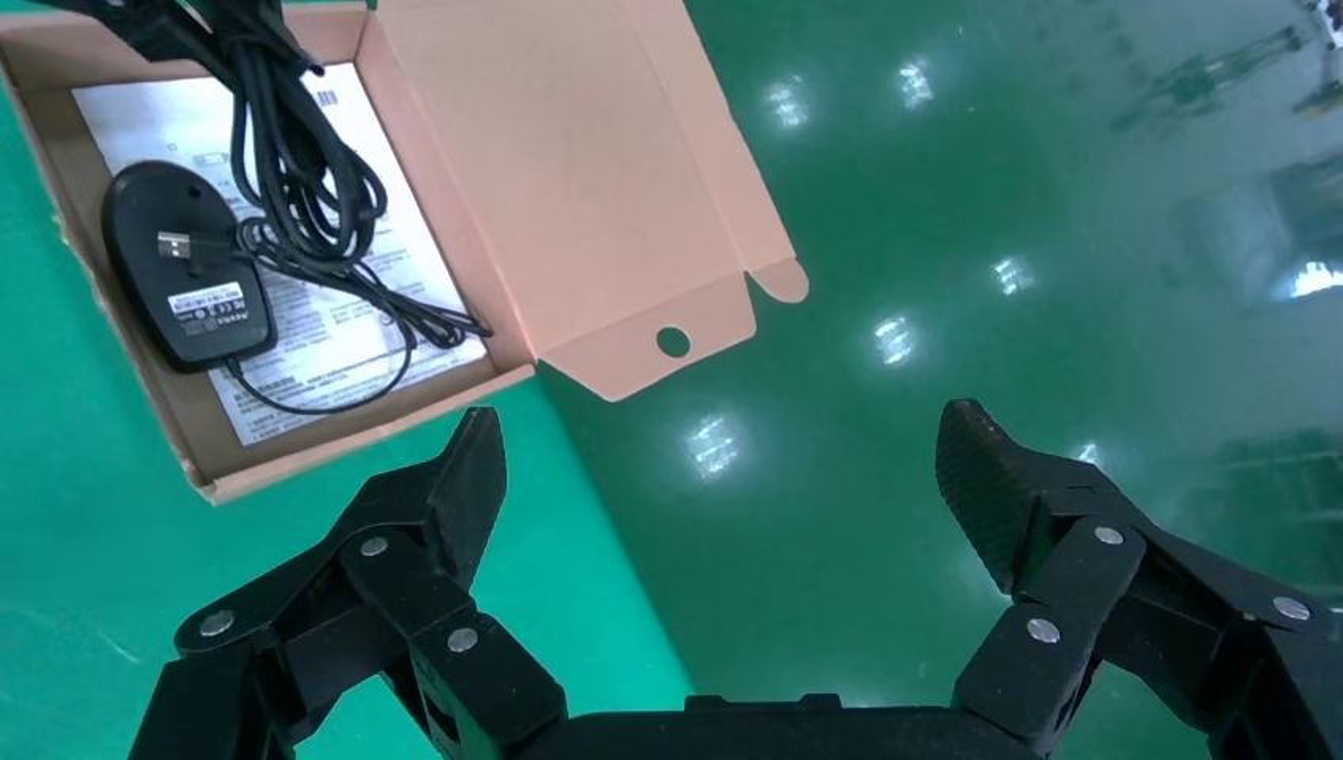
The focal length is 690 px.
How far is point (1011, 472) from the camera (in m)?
0.119
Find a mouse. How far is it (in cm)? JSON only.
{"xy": [187, 269], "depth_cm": 35.8}
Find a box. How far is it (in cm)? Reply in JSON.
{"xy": [570, 174], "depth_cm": 44.0}
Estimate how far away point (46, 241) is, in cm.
34.8
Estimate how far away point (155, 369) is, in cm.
35.6
